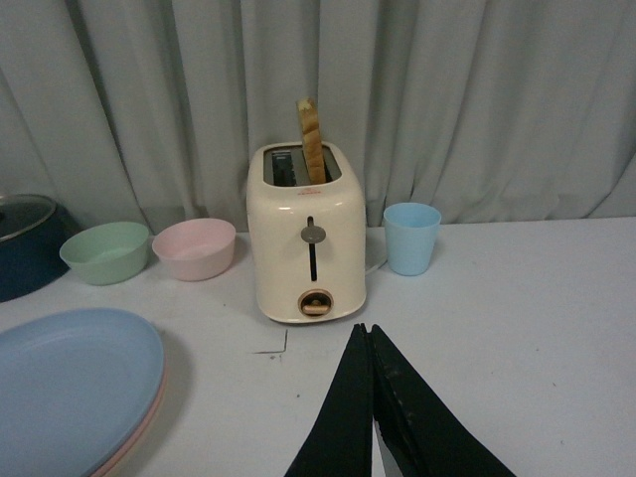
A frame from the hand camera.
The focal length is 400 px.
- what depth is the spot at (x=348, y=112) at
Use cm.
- 53.5 cm
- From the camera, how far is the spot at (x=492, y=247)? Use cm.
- 61.0 cm
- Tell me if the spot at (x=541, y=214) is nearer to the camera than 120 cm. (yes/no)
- yes
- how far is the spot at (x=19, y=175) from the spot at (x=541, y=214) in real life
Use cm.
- 83.4 cm
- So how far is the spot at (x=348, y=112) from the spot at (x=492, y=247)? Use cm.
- 30.3 cm
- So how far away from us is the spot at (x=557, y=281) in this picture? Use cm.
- 53.7 cm
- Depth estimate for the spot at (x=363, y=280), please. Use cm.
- 46.6 cm
